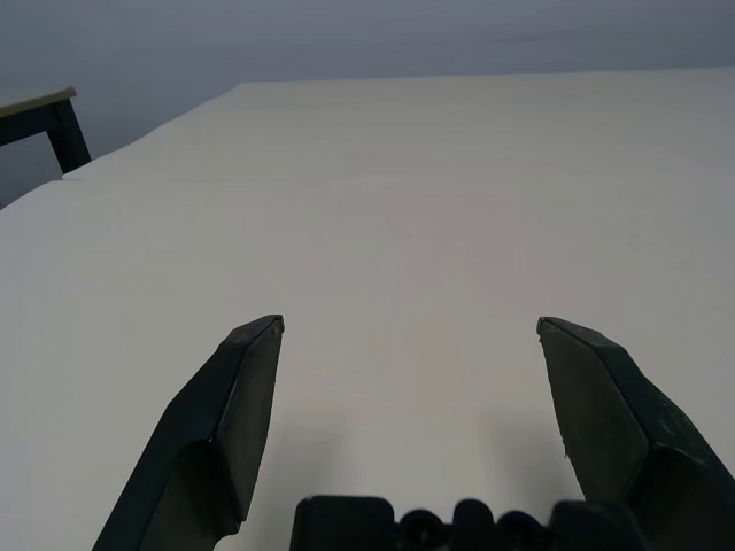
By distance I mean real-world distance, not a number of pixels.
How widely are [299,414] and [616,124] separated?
0.505m

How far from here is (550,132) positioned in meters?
0.497

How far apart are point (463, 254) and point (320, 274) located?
0.091 m

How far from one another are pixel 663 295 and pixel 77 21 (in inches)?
52.50

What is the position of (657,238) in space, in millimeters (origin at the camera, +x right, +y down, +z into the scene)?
(189, -26, 292)

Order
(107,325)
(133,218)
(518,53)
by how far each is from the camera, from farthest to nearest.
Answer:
(518,53)
(133,218)
(107,325)

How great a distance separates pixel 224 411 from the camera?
8.0cm

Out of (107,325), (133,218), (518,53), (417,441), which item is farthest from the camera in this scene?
(518,53)

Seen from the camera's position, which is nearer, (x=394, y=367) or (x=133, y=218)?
(x=394, y=367)

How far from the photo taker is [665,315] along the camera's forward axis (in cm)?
22.7

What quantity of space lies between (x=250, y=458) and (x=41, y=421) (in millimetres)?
154

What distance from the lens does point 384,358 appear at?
212 millimetres

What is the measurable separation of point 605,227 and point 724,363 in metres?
0.131

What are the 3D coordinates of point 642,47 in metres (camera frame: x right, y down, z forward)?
(0.467, -0.392, 0.760)

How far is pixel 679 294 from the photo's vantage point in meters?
0.240

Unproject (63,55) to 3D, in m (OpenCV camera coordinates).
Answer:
(-0.759, -0.560, 1.126)

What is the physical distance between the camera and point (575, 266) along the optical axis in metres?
0.269

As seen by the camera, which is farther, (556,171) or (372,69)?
(372,69)

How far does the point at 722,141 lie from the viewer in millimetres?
437

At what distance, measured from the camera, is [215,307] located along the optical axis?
0.842 feet

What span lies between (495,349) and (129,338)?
187mm

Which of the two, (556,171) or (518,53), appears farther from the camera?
(518,53)

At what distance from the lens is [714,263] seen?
0.262 m
